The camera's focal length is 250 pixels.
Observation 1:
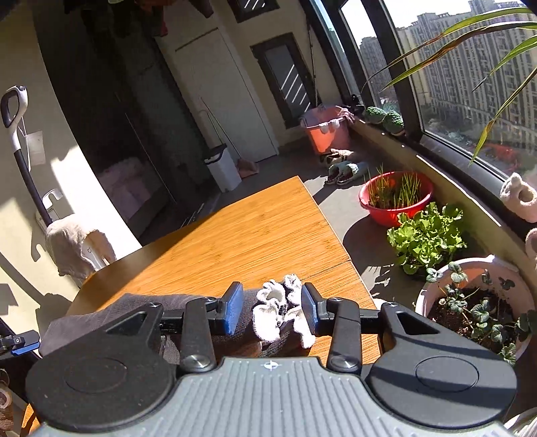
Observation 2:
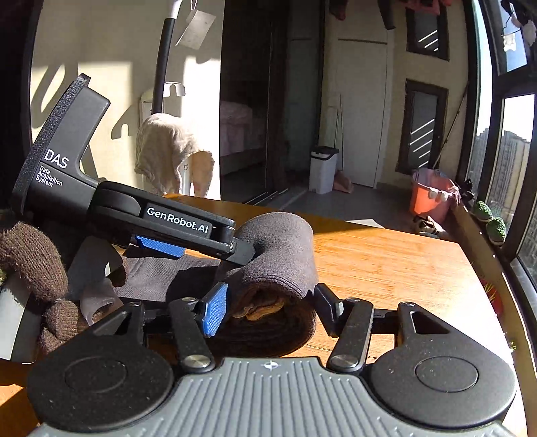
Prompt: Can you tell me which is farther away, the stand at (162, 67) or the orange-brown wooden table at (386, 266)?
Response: The stand.

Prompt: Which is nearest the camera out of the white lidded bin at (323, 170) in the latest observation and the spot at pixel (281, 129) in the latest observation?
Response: The spot at pixel (281, 129) in the latest observation.

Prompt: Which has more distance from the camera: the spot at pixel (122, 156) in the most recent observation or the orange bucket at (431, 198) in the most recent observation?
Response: The orange bucket at (431, 198) in the most recent observation.

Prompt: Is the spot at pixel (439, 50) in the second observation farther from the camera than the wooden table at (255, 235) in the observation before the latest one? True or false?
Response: True.

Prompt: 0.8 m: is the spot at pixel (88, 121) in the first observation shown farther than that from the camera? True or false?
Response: True.

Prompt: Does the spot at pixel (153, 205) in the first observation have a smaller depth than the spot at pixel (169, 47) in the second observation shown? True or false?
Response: False.

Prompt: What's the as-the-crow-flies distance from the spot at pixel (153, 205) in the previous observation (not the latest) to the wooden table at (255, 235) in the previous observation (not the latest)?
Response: Approximately 2.18 m.

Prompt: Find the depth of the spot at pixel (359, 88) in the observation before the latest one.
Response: Approximately 1.60 m.

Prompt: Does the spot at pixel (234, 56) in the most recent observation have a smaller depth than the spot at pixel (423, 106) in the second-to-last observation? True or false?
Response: False.

